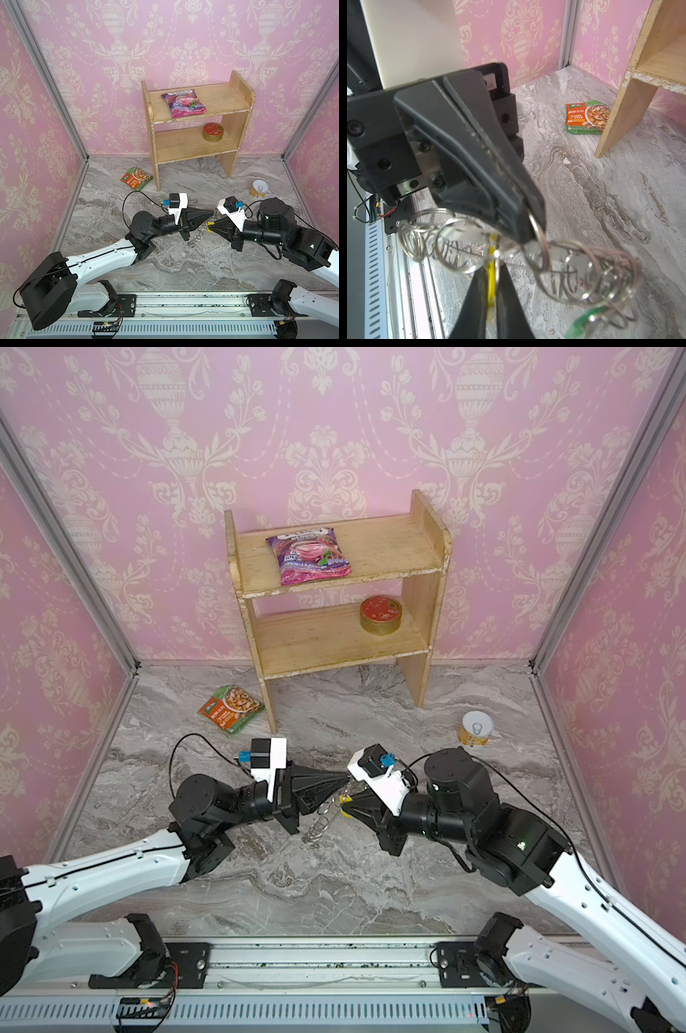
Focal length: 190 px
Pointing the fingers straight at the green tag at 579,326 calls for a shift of 5.6 inches to the right and 10.2 inches down.
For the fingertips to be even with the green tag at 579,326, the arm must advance 3.8 inches.
